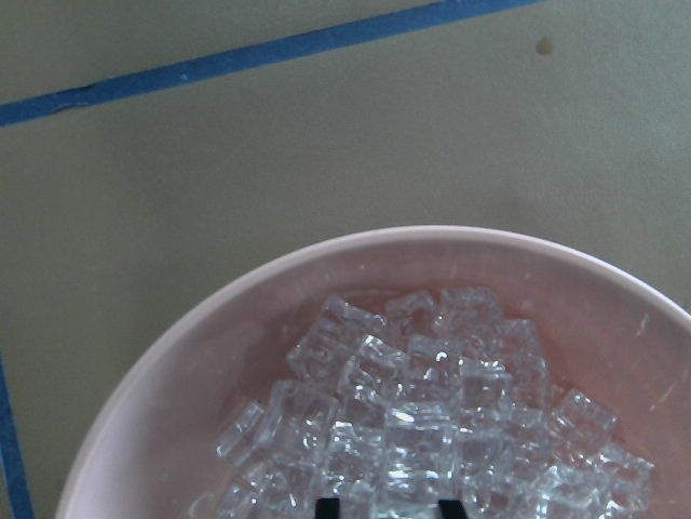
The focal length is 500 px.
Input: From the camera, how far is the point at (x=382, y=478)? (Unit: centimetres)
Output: Somewhere near 17 cm.
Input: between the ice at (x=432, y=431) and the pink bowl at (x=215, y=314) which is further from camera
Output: That's the ice.
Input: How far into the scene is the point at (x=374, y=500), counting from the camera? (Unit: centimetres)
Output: 17 cm.
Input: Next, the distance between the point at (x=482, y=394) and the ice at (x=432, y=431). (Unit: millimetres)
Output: Around 23 mm.
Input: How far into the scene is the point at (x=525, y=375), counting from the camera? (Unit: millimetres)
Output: Roughly 183 mm from the viewpoint.
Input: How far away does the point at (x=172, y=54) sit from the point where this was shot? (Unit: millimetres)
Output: About 228 mm from the camera.
